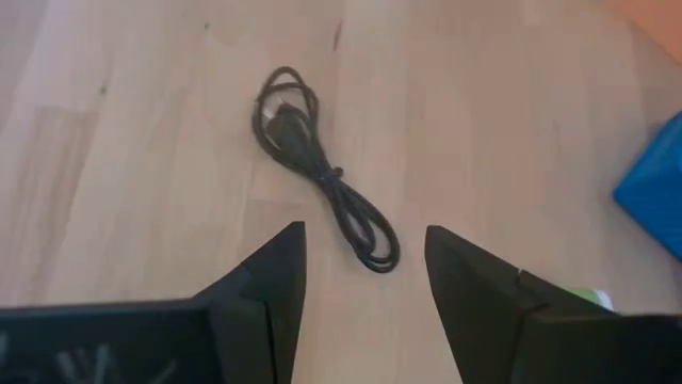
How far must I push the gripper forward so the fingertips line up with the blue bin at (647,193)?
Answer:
4.0 inches
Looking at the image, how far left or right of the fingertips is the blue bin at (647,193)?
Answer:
right by 6.9 inches
